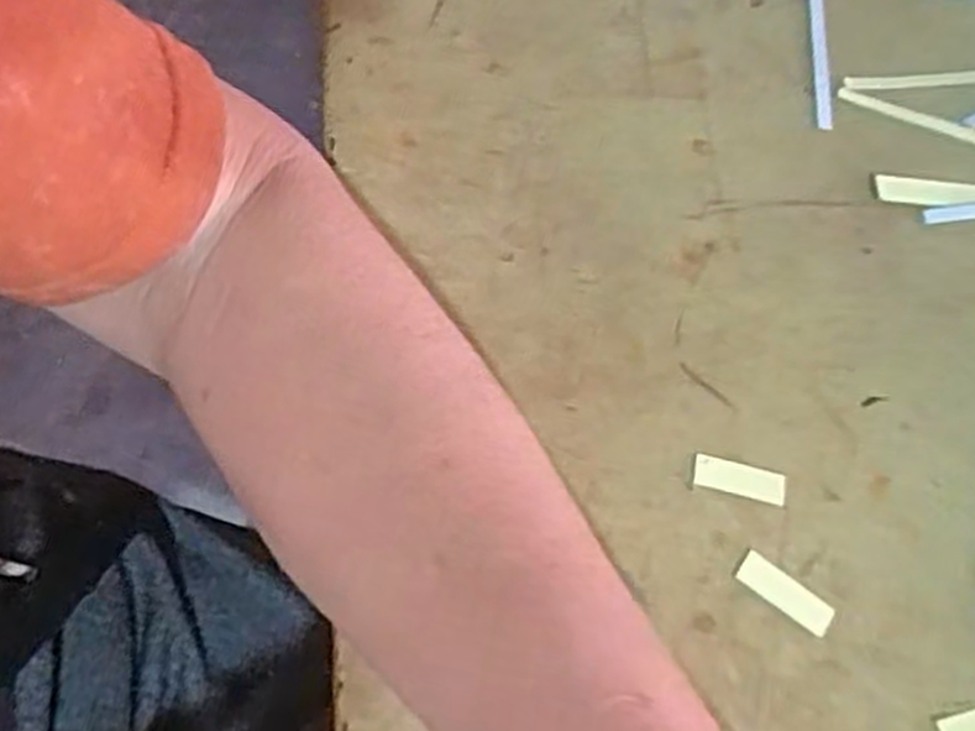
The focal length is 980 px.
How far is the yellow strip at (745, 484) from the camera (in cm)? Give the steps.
Edge pixels: (692, 469), (786, 491)
Physical size ≈ 3.0 cm
Size in pixels = √((786 − 692)² + (491 − 469)²) = 97 px
Depth = focal length × physical size / size in pixels = 980 × 3.0 / 97 = 30.3 cm
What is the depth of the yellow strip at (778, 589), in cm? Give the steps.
Edge pixels: (740, 563), (830, 627)
Physical size ≈ 3.2 cm
Size in pixels = √((830 − 740)² + (627 − 563)²) = 110 px
Depth = focal length × physical size / size in pixels = 980 × 3.2 / 110 = 28.5 cm
